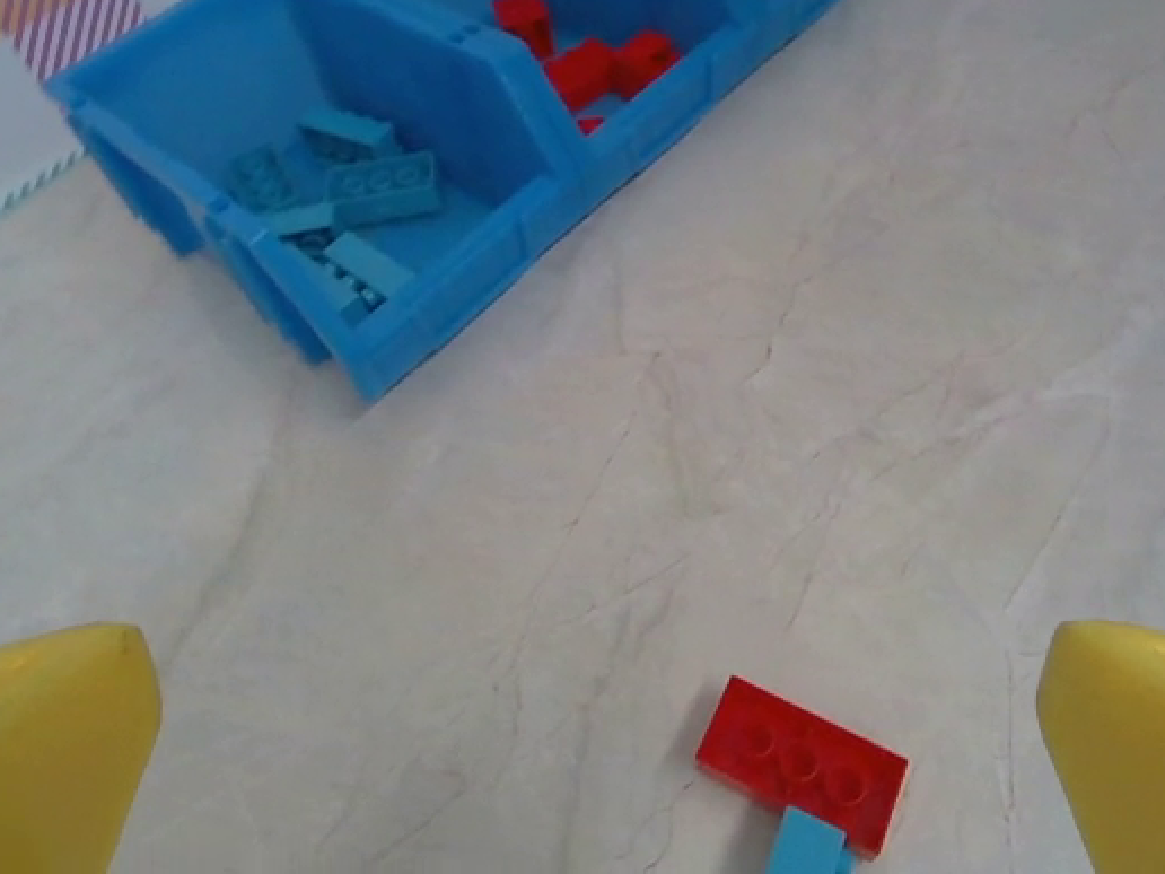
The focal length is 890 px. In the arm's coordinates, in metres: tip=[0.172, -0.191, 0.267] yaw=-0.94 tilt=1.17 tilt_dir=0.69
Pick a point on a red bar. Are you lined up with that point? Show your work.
Red bar: pixel (802, 762)
Going straight down, the gripper lands: below the picture
Gap right in the picture ≈ 0.041 m
Gap up in the picture ≈ 0.049 m
Picture right, in the arm's axes = (cos(yaw), sin(yaw)) = (cos(-0.94), sin(-0.94)) = (0.590, -0.808)
Picture up, in the arm's axes = (-sin(yaw), cos(yaw)) = (0.808, 0.590)
Move = gap right × picture right + gap up × picture up = 0.041 × (0.590, -0.808) + 0.049 × (0.808, 0.590) = (0.064, -0.004) m
New position = tip + move = (0.172, -0.191) + (0.064, -0.004) = (0.236, -0.195) m
Distance to move = √(0.064² + (-0.004)²) = 0.064 m
Lined up (within 0.02 m)? 0.064 ≥ 0.02, so no
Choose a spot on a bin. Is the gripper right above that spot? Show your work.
Bin: pixel (423, 310)
Going straight down, the gripper lands: below the picture
Gap right in the picture ≈ -0.104 m
Gap up in the picture ≈ 0.241 m
Picture right, in the arm's axes = (cos(yaw), sin(yaw)) = (cos(-0.94), sin(-0.94)) = (0.590, -0.808)
Picture up, in the arm's axes = (-sin(yaw), cos(yaw)) = (0.808, 0.590)
Move = gap right × picture right + gap up × picture up = -0.104 × (0.590, -0.808) + 0.241 × (0.808, 0.590) = (0.133, 0.226) m
New position = tip + move = (0.172, -0.191) + (0.133, 0.226) = (0.305, 0.035) m
Distance to move = √(0.133² + 0.226²) = 0.262 m
Lined up (within 0.02 m)? 0.262 ≥ 0.02, so no
